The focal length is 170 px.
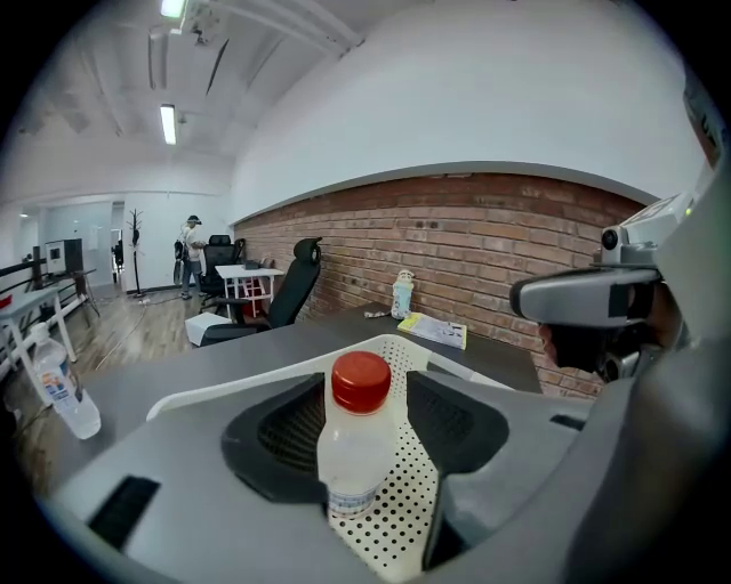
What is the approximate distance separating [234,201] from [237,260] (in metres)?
1.368

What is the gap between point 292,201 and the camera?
4.491 ft

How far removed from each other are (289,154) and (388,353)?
1.823 m

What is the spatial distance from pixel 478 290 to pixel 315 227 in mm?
1195

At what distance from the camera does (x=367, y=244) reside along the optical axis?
1002 mm

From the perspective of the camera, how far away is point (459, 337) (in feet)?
2.028

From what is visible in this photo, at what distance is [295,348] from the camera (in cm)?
47.5

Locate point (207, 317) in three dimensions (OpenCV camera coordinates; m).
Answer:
(-1.709, 0.292, 1.456)

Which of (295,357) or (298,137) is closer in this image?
(295,357)

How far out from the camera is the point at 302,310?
156.3 centimetres

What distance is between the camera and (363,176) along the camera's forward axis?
798 mm

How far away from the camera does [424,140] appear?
0.578 m

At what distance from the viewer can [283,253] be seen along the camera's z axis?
1699mm

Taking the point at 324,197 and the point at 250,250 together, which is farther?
the point at 250,250

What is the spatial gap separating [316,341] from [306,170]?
124.4 centimetres

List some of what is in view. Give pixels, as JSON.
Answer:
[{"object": "bottle", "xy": [354, 446]}]

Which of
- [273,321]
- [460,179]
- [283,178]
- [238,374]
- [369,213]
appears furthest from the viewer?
[283,178]

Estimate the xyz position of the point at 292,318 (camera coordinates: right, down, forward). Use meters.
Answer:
(-0.413, 0.159, 0.921)
